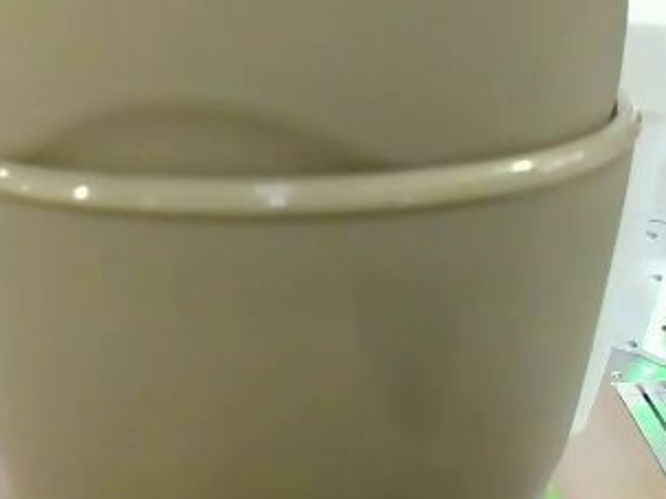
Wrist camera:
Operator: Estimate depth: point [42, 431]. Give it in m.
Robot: About 0.074 meters.
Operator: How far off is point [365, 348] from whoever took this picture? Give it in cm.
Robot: Maybe 6.5 centimeters.
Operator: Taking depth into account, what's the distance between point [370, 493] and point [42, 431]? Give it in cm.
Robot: Around 3.2 centimeters.
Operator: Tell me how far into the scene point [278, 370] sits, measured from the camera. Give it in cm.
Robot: It's 6.5 centimeters away.
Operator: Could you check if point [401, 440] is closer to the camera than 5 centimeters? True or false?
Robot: false
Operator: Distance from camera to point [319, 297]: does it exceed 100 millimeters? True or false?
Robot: false
